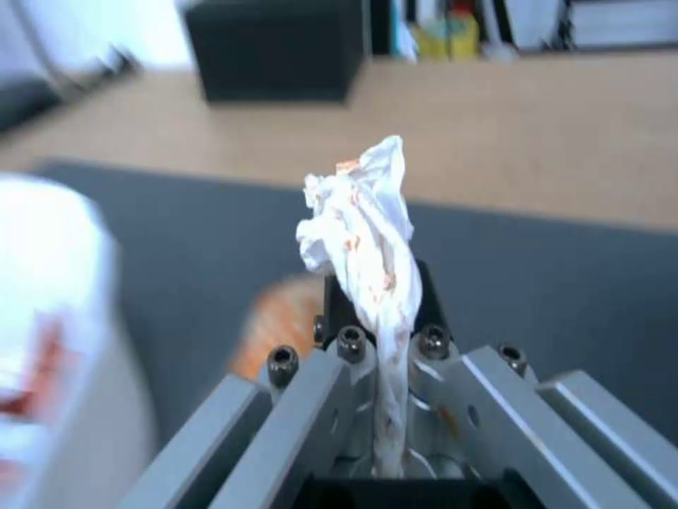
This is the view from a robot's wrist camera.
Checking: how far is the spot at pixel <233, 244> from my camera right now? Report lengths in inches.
10.7in

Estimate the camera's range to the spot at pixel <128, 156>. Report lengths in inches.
15.0in

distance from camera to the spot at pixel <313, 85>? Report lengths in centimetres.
41.4cm

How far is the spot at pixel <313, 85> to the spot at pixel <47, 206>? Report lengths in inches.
11.5in

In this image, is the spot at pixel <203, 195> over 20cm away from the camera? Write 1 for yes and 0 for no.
1

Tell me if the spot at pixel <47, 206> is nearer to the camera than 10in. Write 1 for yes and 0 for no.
1

